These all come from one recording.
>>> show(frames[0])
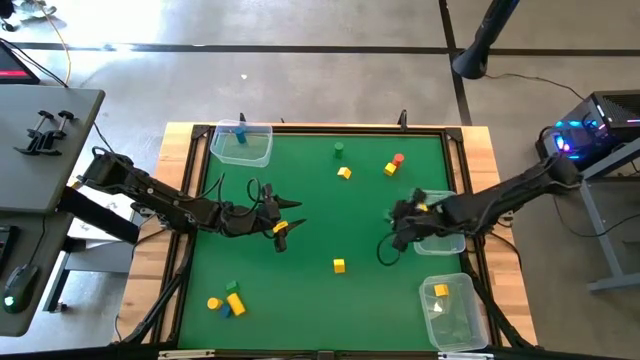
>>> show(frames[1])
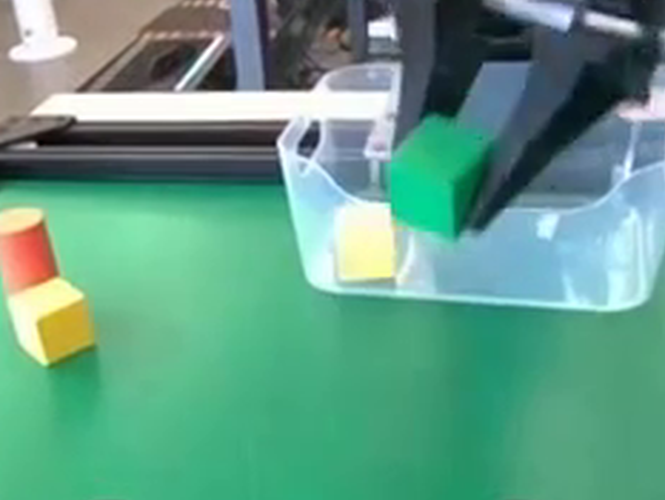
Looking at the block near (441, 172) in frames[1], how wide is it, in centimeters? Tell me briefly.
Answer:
Measured across, the block near (441, 172) in frames[1] comes to 3.2 cm.
